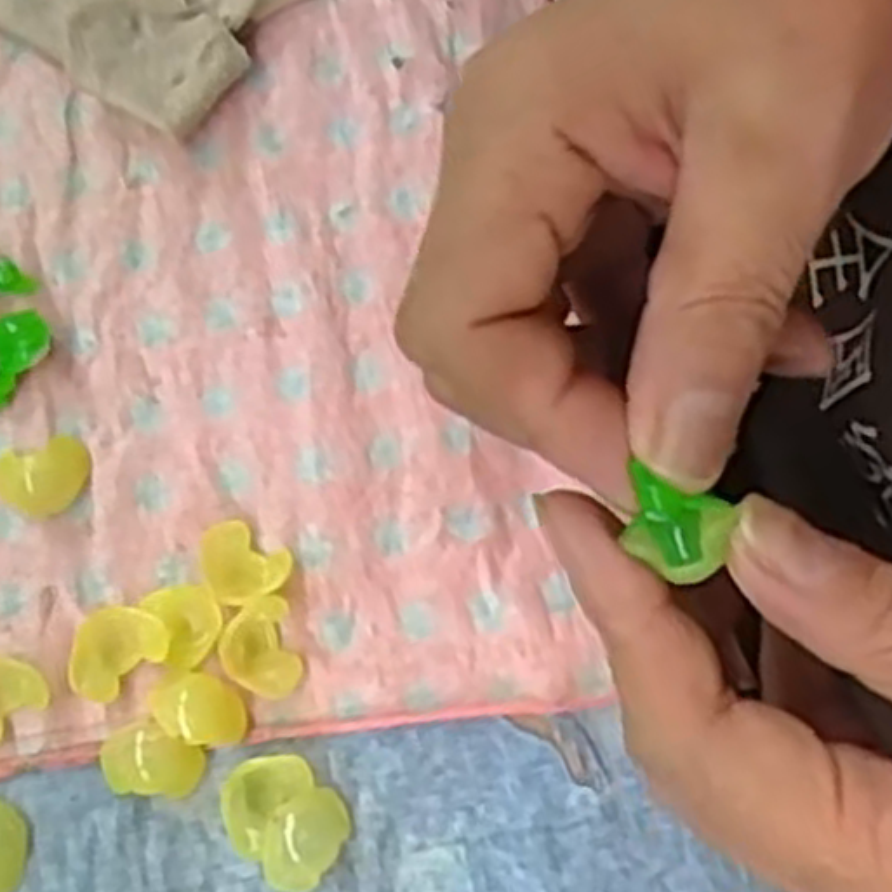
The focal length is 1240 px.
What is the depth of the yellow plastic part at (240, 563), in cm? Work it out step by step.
Opposite edges: (198, 563), (295, 563)
Real span: about 2.3 cm
Span in the image = 295 - 198 = 97 px
Distance = focal length * real span / span in the image = 1240 * 2.3 / 97 = 29.4 cm
